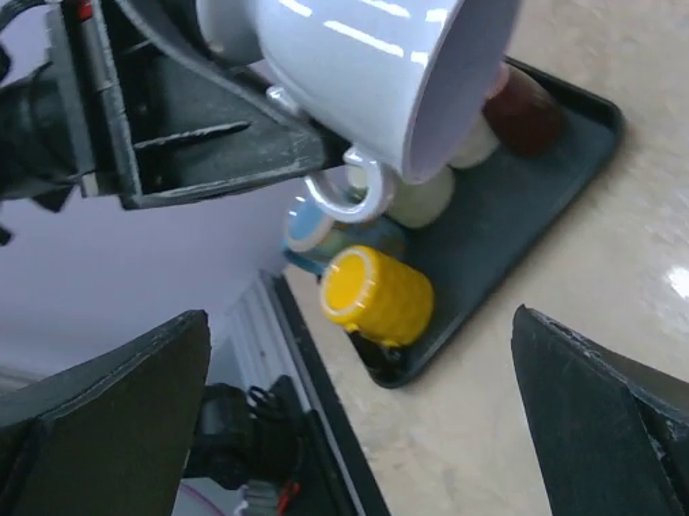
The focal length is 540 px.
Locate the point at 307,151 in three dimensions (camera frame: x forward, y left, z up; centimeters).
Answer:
(20.1, 1.4, 4.0)

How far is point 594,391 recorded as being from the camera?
9.3 centimetres

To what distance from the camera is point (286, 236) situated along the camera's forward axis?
1.923 feet

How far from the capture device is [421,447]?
19.52 inches

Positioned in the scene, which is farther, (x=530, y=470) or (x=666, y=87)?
(x=666, y=87)

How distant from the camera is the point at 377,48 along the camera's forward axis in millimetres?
154

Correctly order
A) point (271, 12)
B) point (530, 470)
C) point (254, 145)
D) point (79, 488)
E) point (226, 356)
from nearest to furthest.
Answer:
1. point (79, 488)
2. point (271, 12)
3. point (254, 145)
4. point (530, 470)
5. point (226, 356)

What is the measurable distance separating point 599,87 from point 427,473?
1.301 ft

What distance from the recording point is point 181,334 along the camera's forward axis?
12.8 cm

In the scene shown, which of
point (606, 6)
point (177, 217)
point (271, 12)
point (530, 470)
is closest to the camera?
point (271, 12)

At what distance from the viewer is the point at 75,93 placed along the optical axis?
21.7 centimetres

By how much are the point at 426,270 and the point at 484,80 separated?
1.212ft

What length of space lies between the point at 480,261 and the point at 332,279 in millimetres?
149

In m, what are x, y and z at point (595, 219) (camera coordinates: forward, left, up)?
(0.451, -0.216, 0.033)

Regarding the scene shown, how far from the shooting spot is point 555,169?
1.642 feet

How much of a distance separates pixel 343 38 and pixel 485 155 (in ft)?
1.437

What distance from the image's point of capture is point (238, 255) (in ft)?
2.597

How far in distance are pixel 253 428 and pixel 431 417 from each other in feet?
0.591

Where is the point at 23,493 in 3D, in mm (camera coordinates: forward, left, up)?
(70, 41, -30)

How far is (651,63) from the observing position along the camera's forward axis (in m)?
0.466

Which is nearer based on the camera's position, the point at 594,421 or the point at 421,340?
the point at 594,421

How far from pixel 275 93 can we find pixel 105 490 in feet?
0.513

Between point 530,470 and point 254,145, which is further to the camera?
point 530,470
